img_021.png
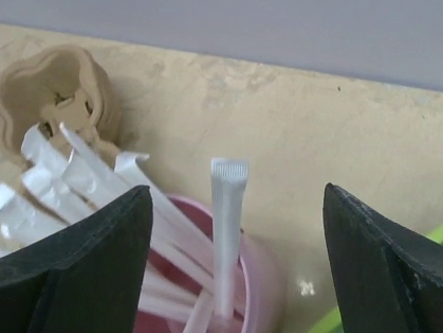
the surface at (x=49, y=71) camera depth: 15.3 inches.
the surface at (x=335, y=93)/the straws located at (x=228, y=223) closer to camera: The straws located at (x=228, y=223).
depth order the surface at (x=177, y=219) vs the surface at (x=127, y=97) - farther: The surface at (x=127, y=97).
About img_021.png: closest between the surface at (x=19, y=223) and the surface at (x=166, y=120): The surface at (x=19, y=223).
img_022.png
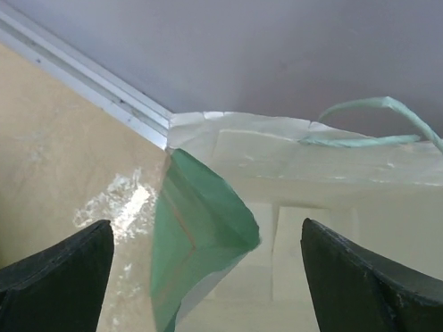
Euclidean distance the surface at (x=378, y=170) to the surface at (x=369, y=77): 2.6 inches.
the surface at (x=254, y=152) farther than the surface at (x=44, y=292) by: 3.2 inches.
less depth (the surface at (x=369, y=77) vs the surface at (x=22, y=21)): The surface at (x=369, y=77).
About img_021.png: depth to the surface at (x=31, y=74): 15.2 inches.
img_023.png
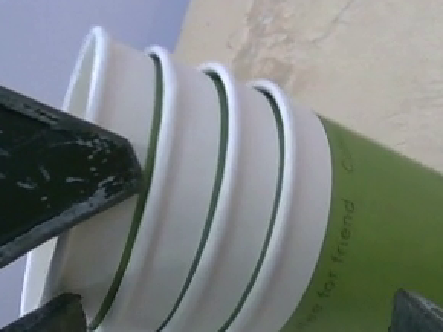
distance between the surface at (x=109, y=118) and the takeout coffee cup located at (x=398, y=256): 3.5 inches.
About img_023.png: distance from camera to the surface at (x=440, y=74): 11.1 inches.
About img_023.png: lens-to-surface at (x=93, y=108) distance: 5.5 inches.
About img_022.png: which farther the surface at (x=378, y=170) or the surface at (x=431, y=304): The surface at (x=378, y=170).
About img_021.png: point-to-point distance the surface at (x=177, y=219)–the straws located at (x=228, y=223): 2.3 inches.
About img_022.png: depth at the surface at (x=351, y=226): 16.0 inches.
